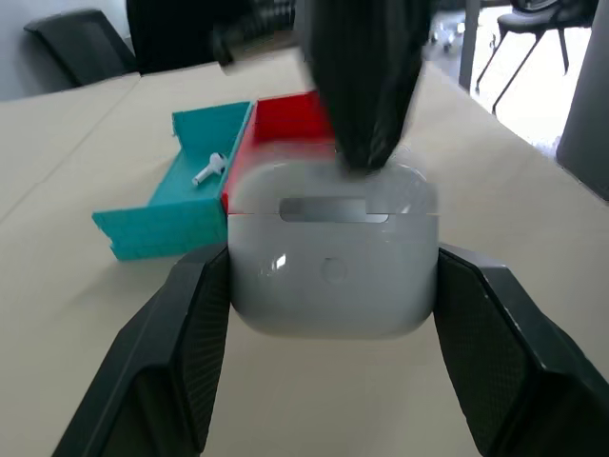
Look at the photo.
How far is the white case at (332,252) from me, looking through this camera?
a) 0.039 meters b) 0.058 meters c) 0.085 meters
c)
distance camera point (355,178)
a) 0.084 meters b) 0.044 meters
a)
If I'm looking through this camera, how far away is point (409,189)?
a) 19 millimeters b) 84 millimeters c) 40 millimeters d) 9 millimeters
b)
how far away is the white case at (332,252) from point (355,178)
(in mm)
18 millimeters.
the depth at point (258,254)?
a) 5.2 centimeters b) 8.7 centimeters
b)
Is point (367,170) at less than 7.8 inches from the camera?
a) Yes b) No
a)
